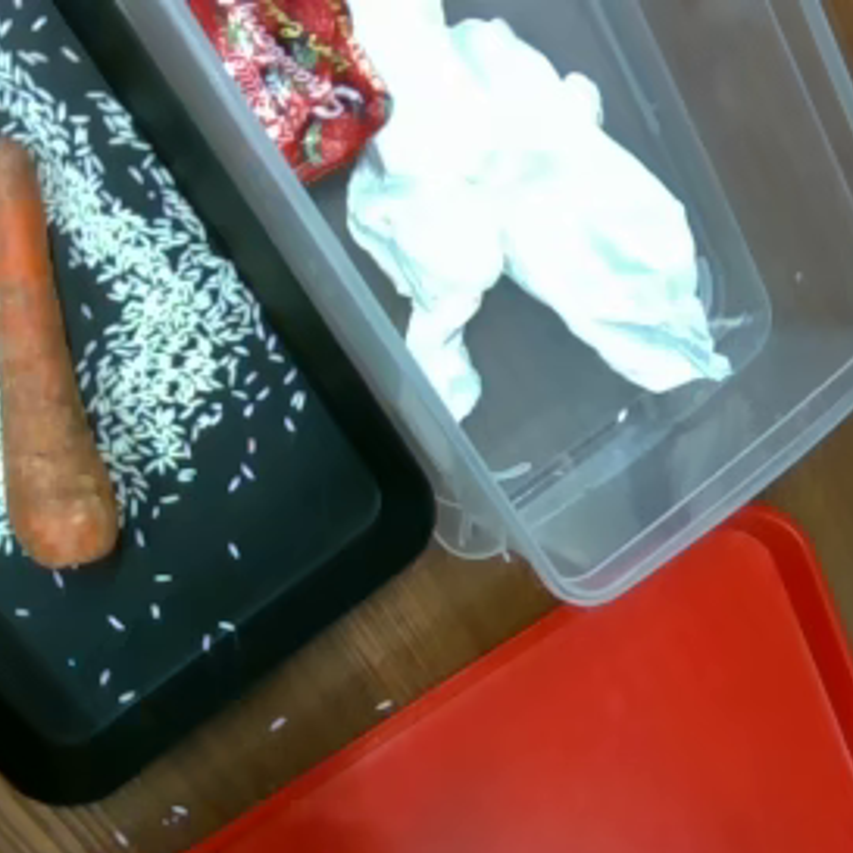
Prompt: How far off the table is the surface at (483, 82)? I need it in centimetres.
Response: 4.6

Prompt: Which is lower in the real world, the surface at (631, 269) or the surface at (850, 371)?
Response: surface at (631, 269)

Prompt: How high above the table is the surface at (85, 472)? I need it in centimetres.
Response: 3.6

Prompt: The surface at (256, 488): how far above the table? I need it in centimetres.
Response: 0.0

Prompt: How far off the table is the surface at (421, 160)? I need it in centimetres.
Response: 3.9

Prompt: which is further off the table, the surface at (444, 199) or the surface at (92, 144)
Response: surface at (444, 199)

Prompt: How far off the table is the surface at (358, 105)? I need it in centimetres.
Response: 3.5

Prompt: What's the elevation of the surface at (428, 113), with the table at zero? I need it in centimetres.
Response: 4.3

